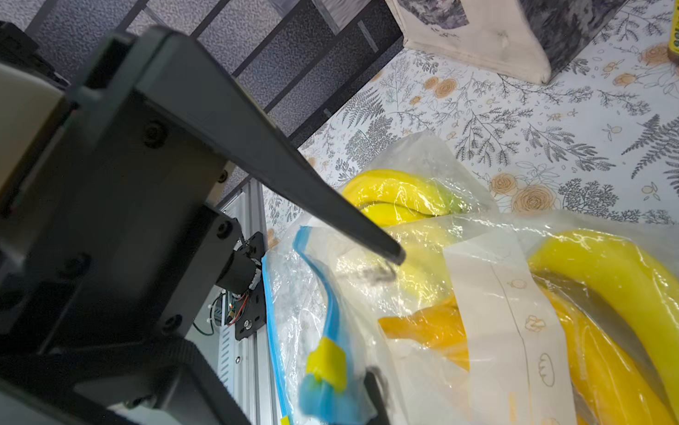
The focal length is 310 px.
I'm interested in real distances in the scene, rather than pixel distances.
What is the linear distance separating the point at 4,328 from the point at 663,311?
284mm

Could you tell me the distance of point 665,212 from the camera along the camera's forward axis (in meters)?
0.248

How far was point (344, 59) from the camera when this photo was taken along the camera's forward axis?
701 millimetres

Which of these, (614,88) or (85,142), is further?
(614,88)

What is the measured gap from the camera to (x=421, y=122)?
0.499m

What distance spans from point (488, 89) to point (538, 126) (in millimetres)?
109

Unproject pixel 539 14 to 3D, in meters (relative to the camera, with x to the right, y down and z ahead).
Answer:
(0.234, -0.215, 0.349)

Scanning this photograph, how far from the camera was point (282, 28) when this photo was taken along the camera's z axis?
64.0 cm

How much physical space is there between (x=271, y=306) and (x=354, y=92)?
1.648 feet

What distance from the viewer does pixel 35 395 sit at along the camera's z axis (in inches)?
2.69

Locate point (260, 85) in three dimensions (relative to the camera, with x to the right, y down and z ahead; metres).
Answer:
(-0.171, -0.261, 0.694)

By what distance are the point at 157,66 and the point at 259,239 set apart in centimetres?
55.1

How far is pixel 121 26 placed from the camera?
0.580 meters

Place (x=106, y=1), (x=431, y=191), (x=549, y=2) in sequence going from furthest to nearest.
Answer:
(x=106, y=1)
(x=549, y=2)
(x=431, y=191)

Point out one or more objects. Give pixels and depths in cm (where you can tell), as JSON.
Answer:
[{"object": "bag", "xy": [505, 317]}, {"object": "tote", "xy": [481, 6], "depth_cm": 38.0}]

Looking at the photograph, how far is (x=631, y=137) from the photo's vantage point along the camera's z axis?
0.293 meters

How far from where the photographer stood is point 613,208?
274 mm

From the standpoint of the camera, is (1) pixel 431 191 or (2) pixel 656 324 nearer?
(2) pixel 656 324
